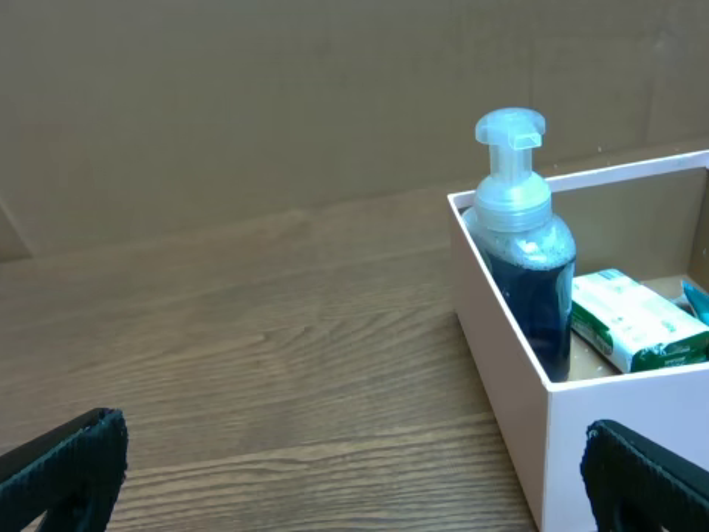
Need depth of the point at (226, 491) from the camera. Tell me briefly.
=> Roughly 28.2 centimetres.
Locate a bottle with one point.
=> (523, 235)
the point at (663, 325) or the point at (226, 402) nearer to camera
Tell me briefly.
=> I'd say the point at (663, 325).
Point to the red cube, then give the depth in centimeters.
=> I don't see the red cube anywhere in the frame.
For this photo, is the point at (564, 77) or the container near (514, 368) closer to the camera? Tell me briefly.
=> The closer one is the container near (514, 368).
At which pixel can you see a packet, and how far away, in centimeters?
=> (640, 321), 30.3 centimetres
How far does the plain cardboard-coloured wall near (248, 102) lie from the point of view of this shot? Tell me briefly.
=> Roughly 54.2 centimetres.
